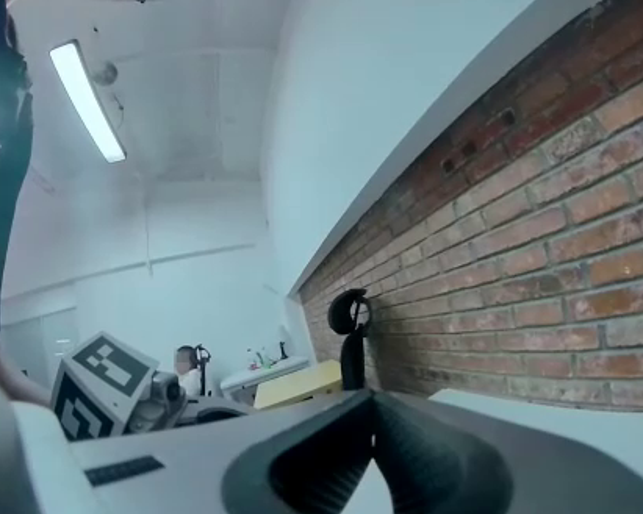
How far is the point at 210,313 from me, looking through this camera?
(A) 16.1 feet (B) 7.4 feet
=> B
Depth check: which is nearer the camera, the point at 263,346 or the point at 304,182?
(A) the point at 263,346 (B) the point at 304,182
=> B
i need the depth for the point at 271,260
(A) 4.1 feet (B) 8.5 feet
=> B
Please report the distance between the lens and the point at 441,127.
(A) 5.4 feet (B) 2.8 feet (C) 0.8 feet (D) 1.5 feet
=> D
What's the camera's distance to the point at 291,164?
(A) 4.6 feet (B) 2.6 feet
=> A
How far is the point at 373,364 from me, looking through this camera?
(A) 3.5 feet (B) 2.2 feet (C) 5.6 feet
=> A
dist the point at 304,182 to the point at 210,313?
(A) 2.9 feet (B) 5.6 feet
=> B
